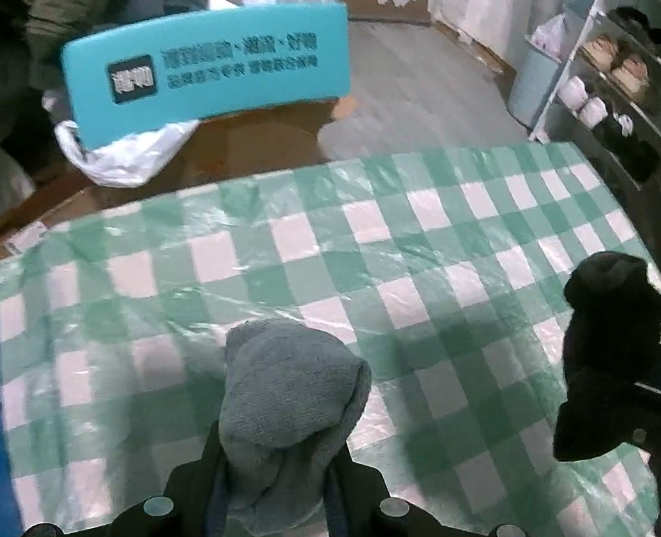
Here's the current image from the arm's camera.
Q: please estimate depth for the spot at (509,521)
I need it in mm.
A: Looks like 201 mm.
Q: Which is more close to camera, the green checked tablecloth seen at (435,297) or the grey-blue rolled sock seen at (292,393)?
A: the grey-blue rolled sock
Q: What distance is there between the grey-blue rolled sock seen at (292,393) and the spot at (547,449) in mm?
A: Best guess: 248 mm.
